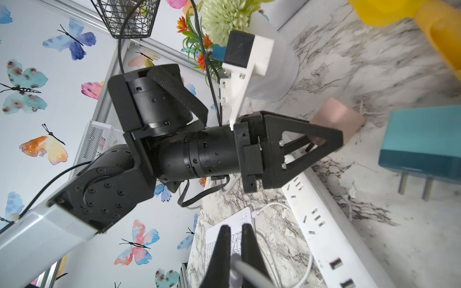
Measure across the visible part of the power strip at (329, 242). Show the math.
Actual span ≈ 4.6 cm
Opposite edges: (312, 255), (353, 226)
Span in the image = √((353 − 312)² + (255 − 226)²) = 50 px
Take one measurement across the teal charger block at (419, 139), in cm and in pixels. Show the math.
Actual span ≈ 4.7 cm
Opposite edges: (419, 108), (419, 176)
Span in the image = 176 − 108 = 68 px
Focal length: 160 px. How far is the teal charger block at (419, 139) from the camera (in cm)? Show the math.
Depth = focal length × actual span / span in the image = 160 × 4.7 / 68 = 11.1 cm
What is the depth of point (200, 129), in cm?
16.8
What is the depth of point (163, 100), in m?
0.141
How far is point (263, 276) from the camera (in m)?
0.061
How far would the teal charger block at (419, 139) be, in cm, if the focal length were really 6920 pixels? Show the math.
Depth = focal length × actual span / span in the image = 6920 × 4.7 / 68 = 478.3 cm
